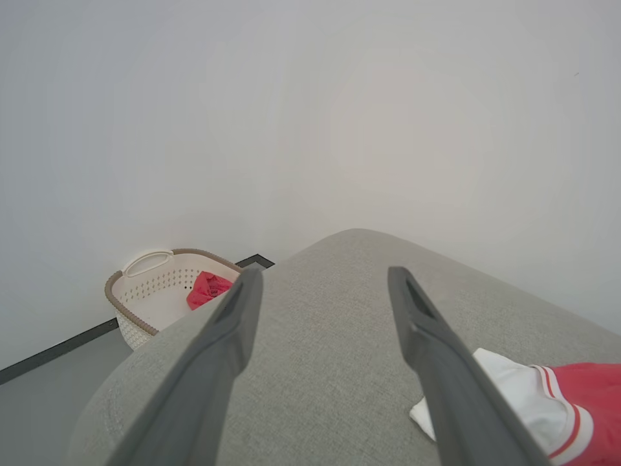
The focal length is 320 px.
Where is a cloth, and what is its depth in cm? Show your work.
Position in the image: (211, 285)
Edge pixels: (186, 297), (221, 277)
Apparent size = √((221 - 186)² + (297 - 277)²) = 40 px
Physical size ≈ 8.3 cm
Depth = focal length · physical size / apparent size = 320 · 8.3 / 40 = 66.4 cm
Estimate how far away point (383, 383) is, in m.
0.270
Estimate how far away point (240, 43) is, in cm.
64.7
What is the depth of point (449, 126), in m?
0.623
